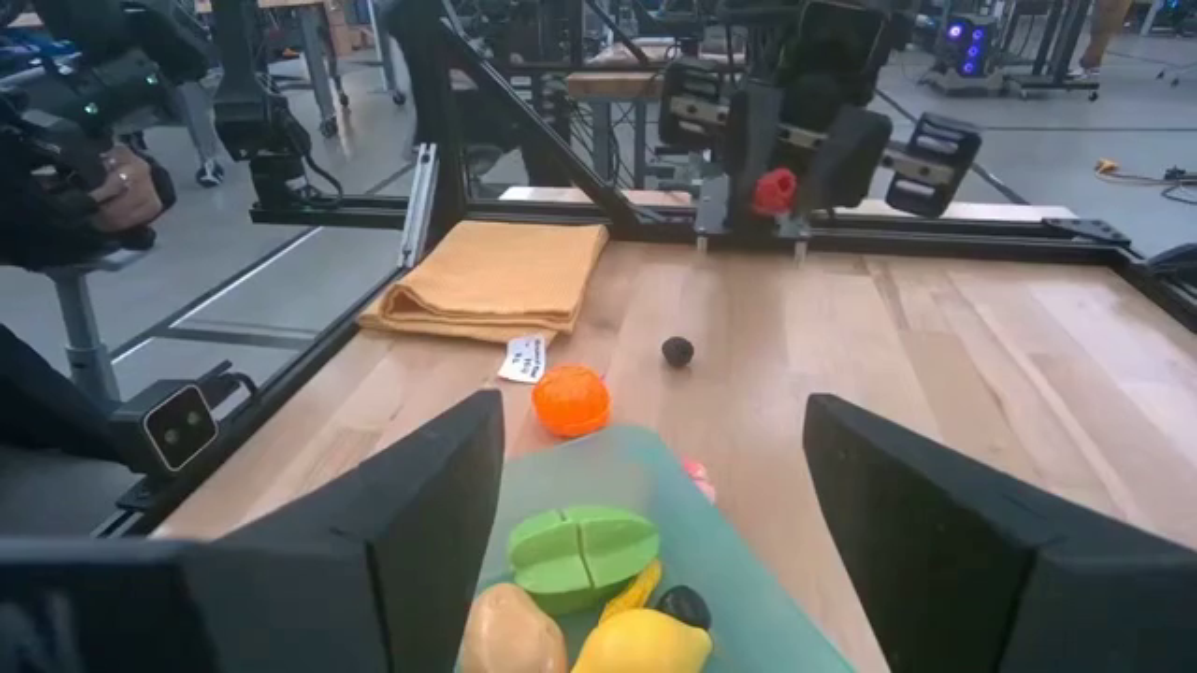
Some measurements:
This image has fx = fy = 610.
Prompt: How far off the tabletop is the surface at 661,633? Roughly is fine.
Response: It's 42 millimetres up.

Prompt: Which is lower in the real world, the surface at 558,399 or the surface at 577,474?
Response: It's the surface at 558,399.

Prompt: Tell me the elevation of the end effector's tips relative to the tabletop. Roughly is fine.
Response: The drop is 205 millimetres.

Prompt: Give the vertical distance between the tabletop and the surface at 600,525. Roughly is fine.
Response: It's 42 millimetres up.

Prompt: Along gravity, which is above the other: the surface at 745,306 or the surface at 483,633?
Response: The surface at 483,633 is higher.

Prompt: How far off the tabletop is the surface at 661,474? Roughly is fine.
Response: Its height is 59 millimetres.

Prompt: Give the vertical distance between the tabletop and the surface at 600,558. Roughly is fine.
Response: It's 36 millimetres up.

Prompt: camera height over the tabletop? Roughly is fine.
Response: It's 278 millimetres up.

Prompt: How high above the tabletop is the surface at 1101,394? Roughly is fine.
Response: Its height is 0 millimetres.

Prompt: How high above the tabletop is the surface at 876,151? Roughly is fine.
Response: It's 180 millimetres up.

